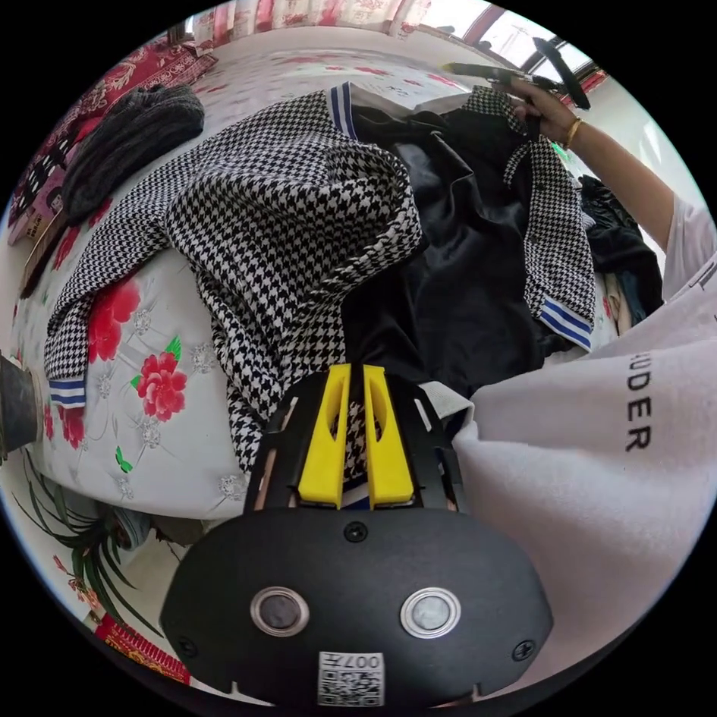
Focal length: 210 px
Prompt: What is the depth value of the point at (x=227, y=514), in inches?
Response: 7.0in.

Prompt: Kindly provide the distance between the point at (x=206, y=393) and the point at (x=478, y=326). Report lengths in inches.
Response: 13.1in.

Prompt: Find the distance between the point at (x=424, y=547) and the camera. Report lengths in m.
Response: 0.040m.

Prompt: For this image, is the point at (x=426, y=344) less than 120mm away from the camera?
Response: No.

